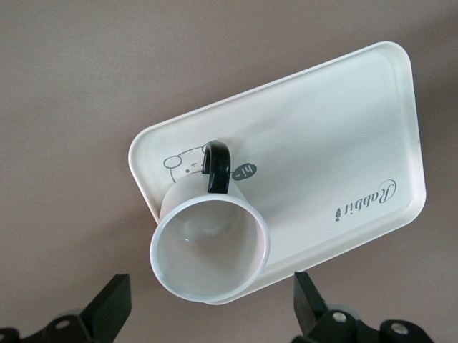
### If you faced the camera, which of your ears, right or left, would be nearer to the cream tray at pixel (343, 142)?
1. left
2. right
1.

### Rotate the picture 90 degrees anticlockwise: which edge, bottom or top, is the cream tray at pixel (343, 142) now closer to?
1. top
2. bottom
1.

